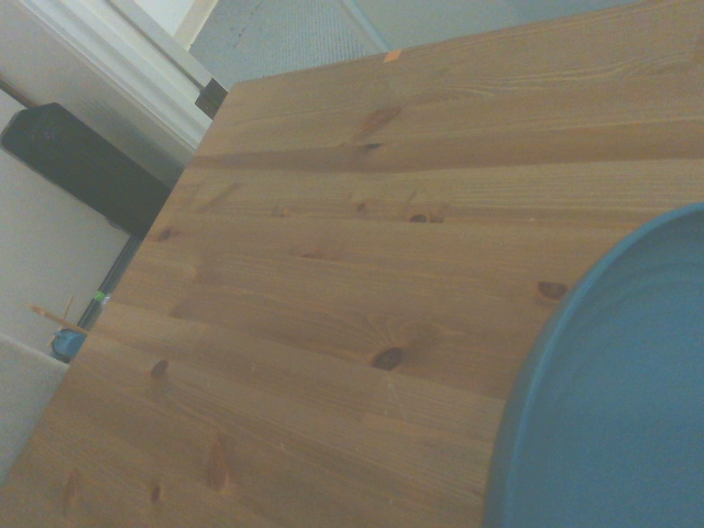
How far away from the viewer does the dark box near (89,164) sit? It's about 219.9 centimetres away.
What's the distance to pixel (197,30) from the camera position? 355.1 centimetres, roughly.
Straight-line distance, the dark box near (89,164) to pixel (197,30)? Roughly 164.1 centimetres in a straight line.
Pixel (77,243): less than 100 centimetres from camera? no
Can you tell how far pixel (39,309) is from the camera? About 231.0 centimetres from the camera.
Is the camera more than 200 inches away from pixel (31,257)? no
